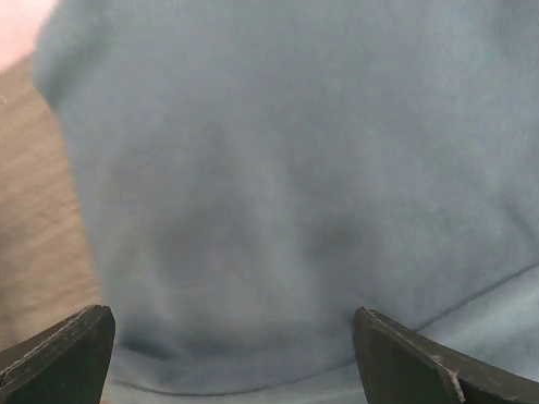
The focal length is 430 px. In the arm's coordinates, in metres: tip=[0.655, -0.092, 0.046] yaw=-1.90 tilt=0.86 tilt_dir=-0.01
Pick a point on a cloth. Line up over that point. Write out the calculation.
Cloth: pixel (293, 163)
Where the gripper would land: (249, 307)
Gap right in the image ≈ 0.019 m
Gap up in the image ≈ 0.053 m
Image right, in the arm's axes = (cos(yaw), sin(yaw)) = (cos(-1.90), sin(-1.90)) = (-0.323, -0.946)
Image up, in the arm's axes = (-sin(yaw), cos(yaw)) = (0.946, -0.323)
Move = gap right × image right + gap up × image up = 0.019 × (-0.323, -0.946) + 0.053 × (0.946, -0.323) = (0.044, -0.035) m
Target = tip + move = (0.655, -0.092) + (0.044, -0.035) = (0.699, -0.127) m
Distance to move = √(0.044² + (-0.035)²) = 0.056 m
Lined up to begin with (within 0.02 m)? 0.056 ≥ 0.02, so no
